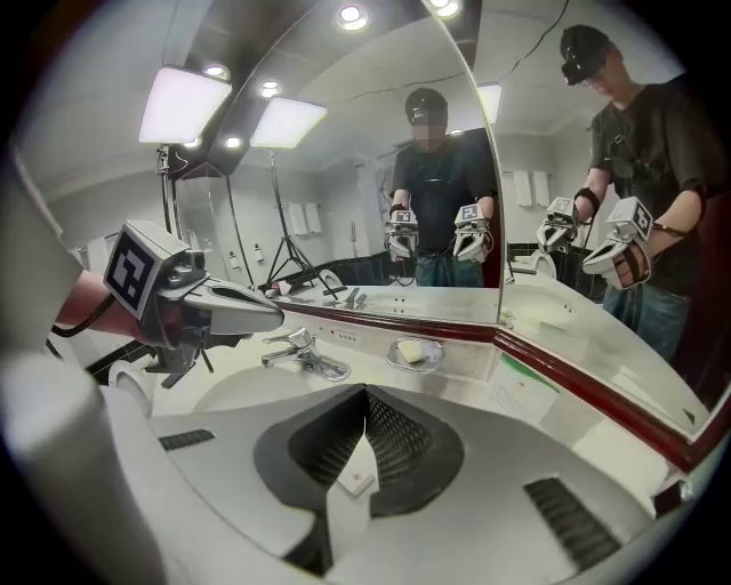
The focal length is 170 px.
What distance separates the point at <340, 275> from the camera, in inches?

91.0 inches.

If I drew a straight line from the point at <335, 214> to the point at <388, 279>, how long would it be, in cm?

114.4 centimetres.

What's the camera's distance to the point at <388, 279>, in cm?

243.9 centimetres.

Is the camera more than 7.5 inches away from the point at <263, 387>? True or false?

True.

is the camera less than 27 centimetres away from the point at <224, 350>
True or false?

False.

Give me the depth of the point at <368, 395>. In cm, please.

9.7 centimetres.

